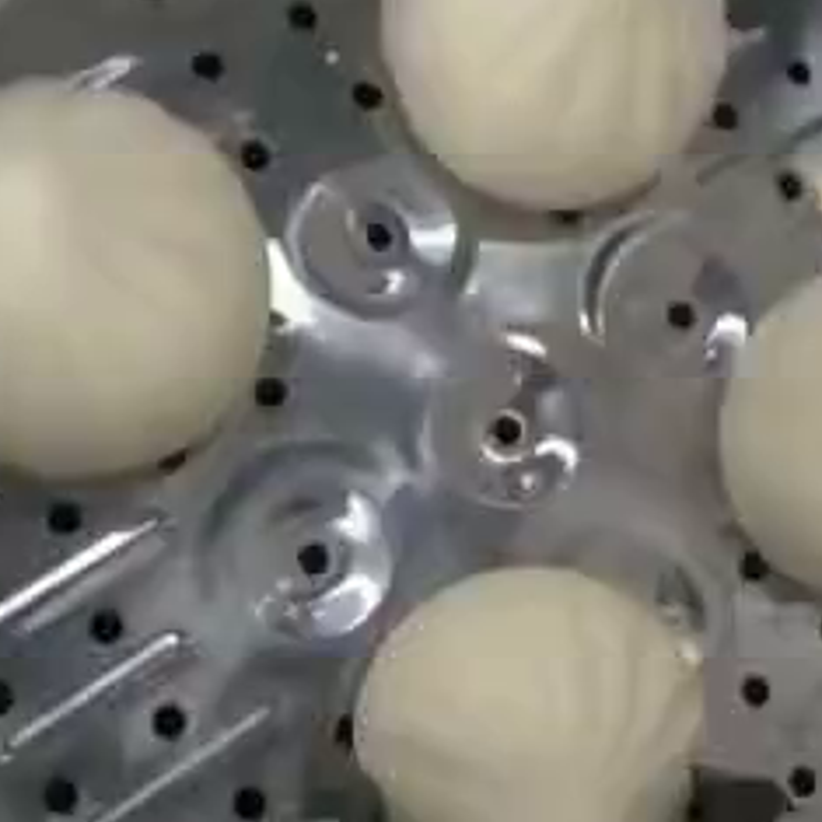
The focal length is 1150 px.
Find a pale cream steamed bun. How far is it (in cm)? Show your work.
Position in the image: (64, 250)
Endpoints: (59, 85), (59, 477)
Apparent size = 477 - 85 = 392 px
Physical size: about 6.9 cm
Distance from the camera = focal length * physical size / apparent size = 1150 * 6.9 / 392 = 20.2 cm
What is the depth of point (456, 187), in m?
0.257
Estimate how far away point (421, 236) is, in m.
0.253
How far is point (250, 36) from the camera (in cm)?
25.3
